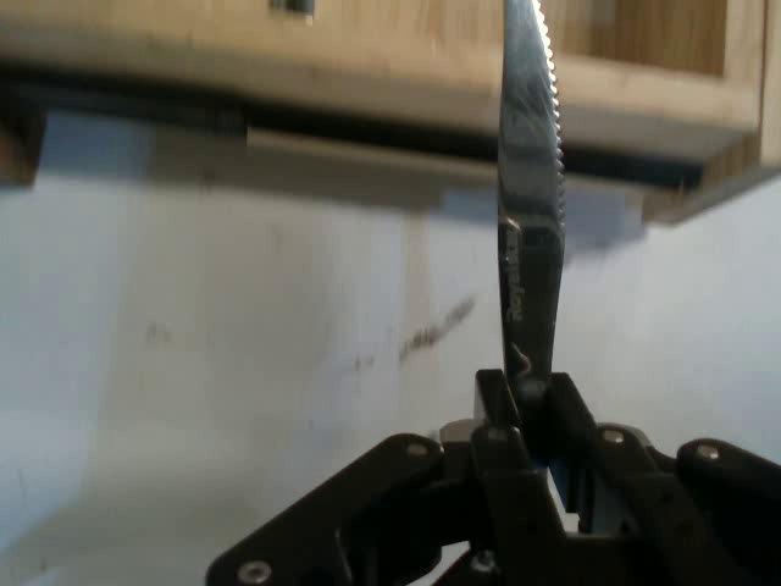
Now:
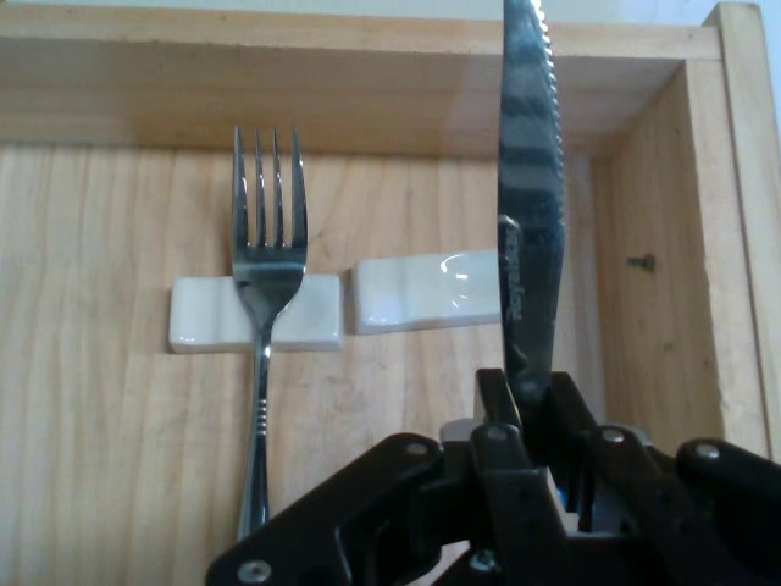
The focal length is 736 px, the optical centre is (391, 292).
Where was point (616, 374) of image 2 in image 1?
out of view
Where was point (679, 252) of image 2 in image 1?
out of view
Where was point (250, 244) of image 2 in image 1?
out of view
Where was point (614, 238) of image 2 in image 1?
out of view
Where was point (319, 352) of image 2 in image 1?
out of view
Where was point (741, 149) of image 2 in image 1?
out of view
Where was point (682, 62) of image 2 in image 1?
out of view
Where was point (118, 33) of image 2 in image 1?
out of view
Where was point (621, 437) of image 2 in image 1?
on the gripper
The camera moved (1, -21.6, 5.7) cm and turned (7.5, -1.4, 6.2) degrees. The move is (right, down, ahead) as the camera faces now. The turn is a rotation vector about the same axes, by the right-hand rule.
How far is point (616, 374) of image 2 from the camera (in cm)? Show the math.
Same point in image 1: out of view, so can't triangulate
Depth by eye ≈ 33.7 cm
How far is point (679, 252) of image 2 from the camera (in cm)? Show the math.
Same point in image 1: out of view, so can't triangulate
Depth by eye ≈ 29.3 cm
